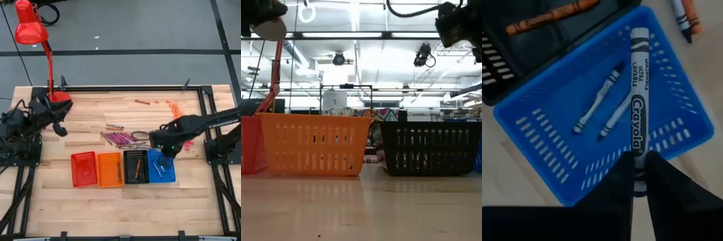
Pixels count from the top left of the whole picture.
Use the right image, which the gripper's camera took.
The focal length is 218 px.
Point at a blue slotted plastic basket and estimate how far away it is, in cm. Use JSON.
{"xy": [558, 180], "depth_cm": 20.5}
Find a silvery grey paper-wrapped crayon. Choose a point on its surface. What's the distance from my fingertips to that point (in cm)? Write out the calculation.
Where the fingertips would meet: pixel (640, 158), depth: about 10.9 cm
Silvery grey paper-wrapped crayon: pixel (638, 93), depth: about 9.6 cm
Ahead = object depth - fingertip depth = 9.6 - 10.9 = -1.3 cm
Right of the fingertips: about -0.2 cm
Down from the fingertips: about -3.1 cm
Distance = sqrt(ahead^2 + right^2 + down^2) = sqrt((-1.3)^2 + (-0.2)^2 + (-3.1)^2) = 3.4 cm
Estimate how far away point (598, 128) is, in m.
0.234
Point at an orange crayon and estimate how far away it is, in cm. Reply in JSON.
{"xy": [552, 16], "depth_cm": 20.0}
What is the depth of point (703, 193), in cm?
6.4
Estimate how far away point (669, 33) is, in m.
0.202
